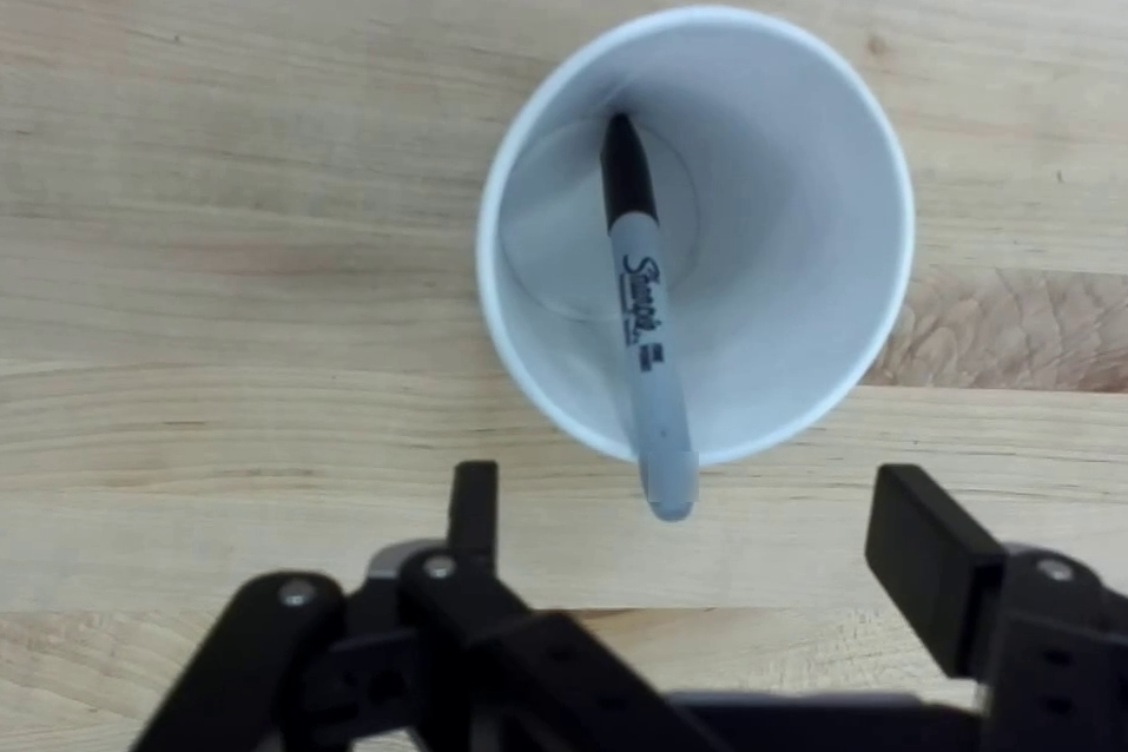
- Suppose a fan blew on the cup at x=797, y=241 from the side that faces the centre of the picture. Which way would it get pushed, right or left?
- Right.
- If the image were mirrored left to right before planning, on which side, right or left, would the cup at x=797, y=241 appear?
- Left.
